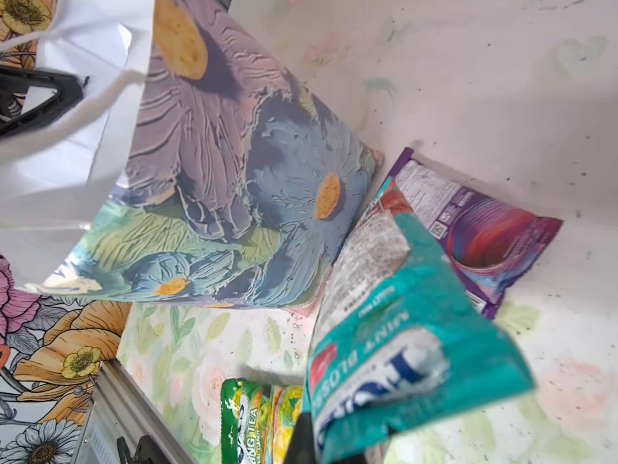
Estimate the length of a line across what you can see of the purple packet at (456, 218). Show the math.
Real size ≈ 14.6 cm
Endpoints: (391, 169), (527, 271)
Size in pixels = sqrt((527 - 391)^2 + (271 - 169)^2) = 170 px
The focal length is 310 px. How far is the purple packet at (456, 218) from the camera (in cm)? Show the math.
Depth = focal length * real size / size in pixels = 310 * 14.6 / 170 = 26.6 cm
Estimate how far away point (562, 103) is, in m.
0.26
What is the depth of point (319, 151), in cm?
22.5
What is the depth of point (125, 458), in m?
0.49
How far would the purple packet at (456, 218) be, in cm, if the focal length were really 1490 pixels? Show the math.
Depth = focal length * real size / size in pixels = 1490 * 14.6 / 170 = 128.0 cm
